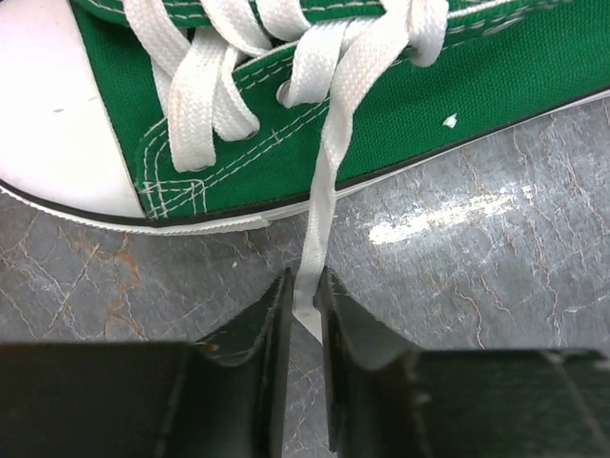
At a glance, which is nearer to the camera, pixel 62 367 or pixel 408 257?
pixel 62 367

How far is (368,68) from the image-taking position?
0.078 meters

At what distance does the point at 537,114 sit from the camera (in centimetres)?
11.3

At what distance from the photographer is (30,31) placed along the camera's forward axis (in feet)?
0.320

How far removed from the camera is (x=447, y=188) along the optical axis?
0.145 meters

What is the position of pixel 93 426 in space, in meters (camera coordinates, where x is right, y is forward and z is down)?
(-0.017, 0.030, 0.016)

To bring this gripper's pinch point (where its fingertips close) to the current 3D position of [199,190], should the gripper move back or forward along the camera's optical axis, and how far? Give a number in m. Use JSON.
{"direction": "back", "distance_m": 0.034}

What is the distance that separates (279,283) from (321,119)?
5.4 centimetres

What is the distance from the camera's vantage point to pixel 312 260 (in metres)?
0.138

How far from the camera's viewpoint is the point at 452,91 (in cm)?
10.5

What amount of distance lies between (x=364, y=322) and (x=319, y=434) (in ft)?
0.342

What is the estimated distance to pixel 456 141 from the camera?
4.52 inches

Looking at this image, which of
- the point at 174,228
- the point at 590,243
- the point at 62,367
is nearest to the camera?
the point at 62,367

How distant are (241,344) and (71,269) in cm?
11.8

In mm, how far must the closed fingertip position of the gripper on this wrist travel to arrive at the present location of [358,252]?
23

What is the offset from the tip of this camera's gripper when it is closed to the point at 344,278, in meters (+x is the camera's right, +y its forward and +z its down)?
(0.016, 0.004, 0.001)

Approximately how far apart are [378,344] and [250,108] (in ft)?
0.217

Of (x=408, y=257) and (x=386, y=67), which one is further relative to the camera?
(x=408, y=257)

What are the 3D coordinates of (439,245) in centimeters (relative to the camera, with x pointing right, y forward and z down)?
(5.2, 15.0, 0.6)

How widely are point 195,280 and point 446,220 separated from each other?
0.344 feet

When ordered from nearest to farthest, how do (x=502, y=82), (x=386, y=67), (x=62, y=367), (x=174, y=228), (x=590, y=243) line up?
(x=62, y=367), (x=386, y=67), (x=502, y=82), (x=174, y=228), (x=590, y=243)

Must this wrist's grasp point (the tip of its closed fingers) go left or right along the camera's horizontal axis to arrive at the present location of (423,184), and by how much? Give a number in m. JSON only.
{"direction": "right", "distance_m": 0.046}

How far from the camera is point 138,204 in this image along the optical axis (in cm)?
11.5

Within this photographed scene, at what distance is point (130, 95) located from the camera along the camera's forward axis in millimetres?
100

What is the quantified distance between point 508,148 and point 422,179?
0.034 metres

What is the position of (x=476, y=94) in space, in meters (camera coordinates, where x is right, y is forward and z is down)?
(0.047, 0.105, -0.038)
